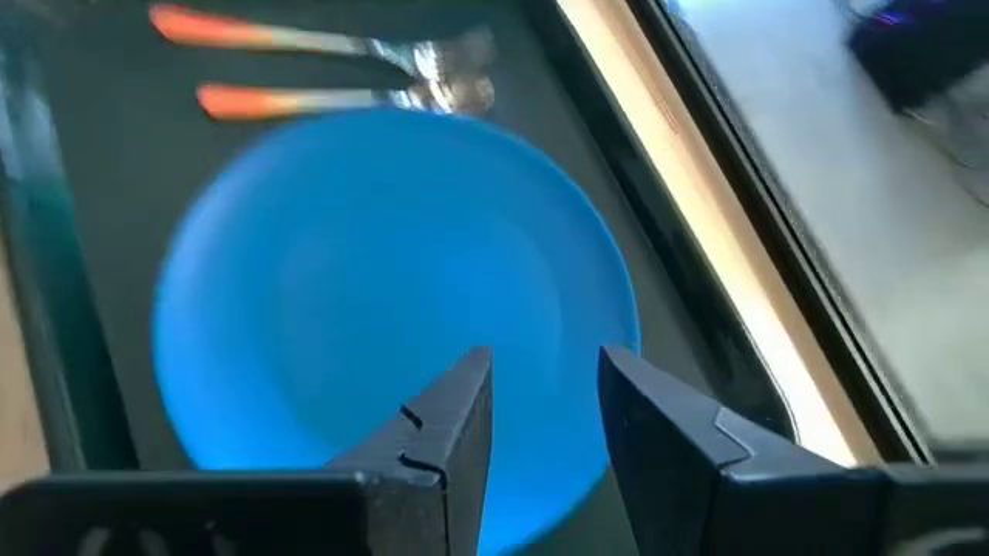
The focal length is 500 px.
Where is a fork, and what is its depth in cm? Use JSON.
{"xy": [430, 61], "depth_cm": 34.9}
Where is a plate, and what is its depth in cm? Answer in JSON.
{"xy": [393, 241], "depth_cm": 28.3}
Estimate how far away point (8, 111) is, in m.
0.239
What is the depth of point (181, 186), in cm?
26.3
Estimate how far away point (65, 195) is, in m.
0.243
